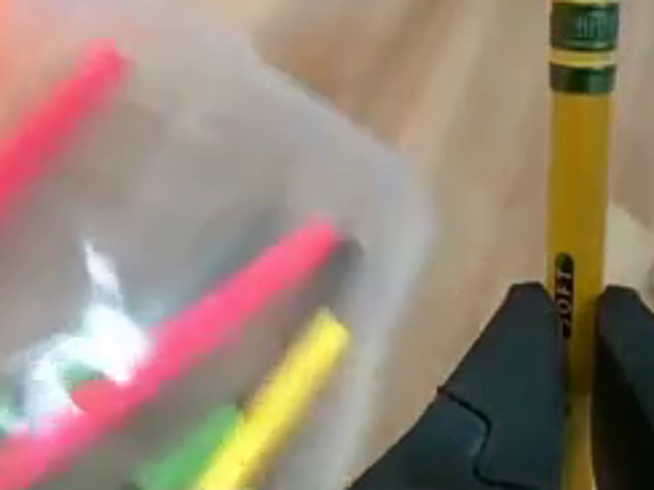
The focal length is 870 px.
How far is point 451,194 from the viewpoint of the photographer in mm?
326

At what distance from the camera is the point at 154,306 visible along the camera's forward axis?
0.258 m

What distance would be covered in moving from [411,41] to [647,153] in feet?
0.439

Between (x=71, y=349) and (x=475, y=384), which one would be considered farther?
(x=71, y=349)

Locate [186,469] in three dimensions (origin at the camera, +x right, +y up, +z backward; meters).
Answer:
(-0.034, -0.057, -0.239)

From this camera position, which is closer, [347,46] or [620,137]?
[347,46]

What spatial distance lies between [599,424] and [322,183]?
206 mm

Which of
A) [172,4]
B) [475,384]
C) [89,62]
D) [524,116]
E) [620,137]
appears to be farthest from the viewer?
[620,137]

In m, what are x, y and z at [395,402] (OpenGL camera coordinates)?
(0.023, -0.052, -0.291)

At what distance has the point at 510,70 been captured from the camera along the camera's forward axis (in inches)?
14.15

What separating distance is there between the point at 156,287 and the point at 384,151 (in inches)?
3.04

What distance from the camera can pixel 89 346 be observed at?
0.810ft

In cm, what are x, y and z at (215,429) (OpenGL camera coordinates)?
(-2.8, -4.9, -24.8)

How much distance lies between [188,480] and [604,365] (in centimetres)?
17.4

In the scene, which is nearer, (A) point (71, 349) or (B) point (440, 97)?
(A) point (71, 349)

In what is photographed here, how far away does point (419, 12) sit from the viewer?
342 mm

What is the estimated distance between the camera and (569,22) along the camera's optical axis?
0.288 ft

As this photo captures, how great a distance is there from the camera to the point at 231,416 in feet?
0.832

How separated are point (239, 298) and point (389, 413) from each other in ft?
0.216

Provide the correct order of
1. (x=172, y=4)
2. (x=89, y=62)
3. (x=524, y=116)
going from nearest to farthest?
(x=89, y=62), (x=172, y=4), (x=524, y=116)

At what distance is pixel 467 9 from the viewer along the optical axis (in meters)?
0.356

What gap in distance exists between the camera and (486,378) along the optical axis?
0.257ft

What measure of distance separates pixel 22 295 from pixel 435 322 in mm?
132
